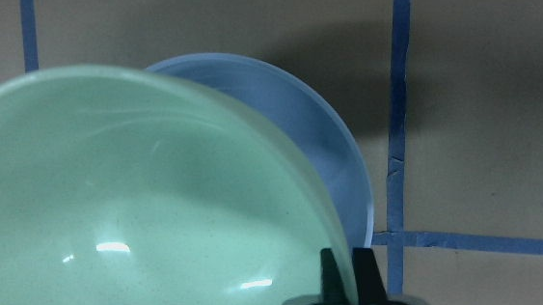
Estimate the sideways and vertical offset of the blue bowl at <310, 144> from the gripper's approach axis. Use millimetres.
Aligning the claw with the blue bowl at <310, 144> in the tool frame takes 14 millimetres to the left and 30 millimetres up.

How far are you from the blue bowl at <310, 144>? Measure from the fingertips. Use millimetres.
The fingertips are 105 millimetres from the blue bowl at <310, 144>.

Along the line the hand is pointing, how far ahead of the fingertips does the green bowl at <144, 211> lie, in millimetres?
The green bowl at <144, 211> is 30 millimetres ahead.

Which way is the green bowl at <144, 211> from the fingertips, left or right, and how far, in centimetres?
Something like 8.3 centimetres to the left.

